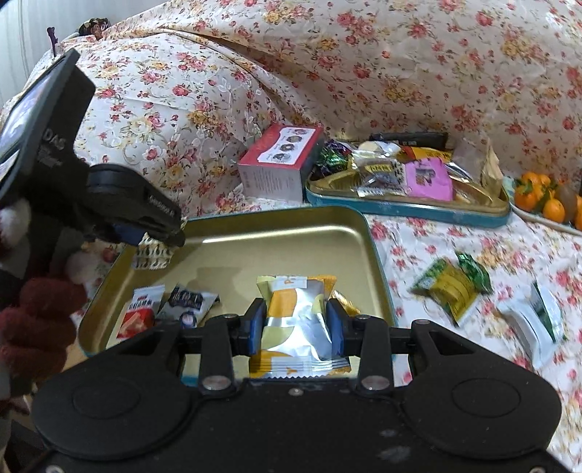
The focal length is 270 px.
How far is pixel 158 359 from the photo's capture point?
60mm

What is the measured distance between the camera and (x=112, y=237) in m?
0.209

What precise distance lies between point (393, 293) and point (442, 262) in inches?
2.53

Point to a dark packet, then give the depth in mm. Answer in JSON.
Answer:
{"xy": [187, 302], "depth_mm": 243}

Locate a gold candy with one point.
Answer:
(346, 302)

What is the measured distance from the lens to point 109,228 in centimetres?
20.1

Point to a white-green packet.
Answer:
(535, 324)

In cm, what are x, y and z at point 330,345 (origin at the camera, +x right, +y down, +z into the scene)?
(1.4, 4.7, 11.1)

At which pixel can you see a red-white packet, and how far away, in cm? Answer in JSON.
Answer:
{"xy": [140, 309], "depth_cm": 25.0}

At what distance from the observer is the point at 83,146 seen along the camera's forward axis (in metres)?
0.241

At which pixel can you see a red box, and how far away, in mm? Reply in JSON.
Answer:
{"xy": [280, 164], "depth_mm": 373}

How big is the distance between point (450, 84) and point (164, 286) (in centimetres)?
49.5

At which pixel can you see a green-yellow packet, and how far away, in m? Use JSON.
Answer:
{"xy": [451, 287], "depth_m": 0.221}

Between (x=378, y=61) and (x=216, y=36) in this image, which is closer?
(x=378, y=61)

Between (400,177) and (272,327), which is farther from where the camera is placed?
(400,177)

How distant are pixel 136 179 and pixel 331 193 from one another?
0.264 metres

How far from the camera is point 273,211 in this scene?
33.0 centimetres

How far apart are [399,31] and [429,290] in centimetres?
36.2

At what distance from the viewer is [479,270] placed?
23.4 cm

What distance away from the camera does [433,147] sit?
1.336ft

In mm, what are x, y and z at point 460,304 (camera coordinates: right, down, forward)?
(150, 61, 214)

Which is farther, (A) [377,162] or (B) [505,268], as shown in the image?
(A) [377,162]

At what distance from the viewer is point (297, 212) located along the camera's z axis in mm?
329
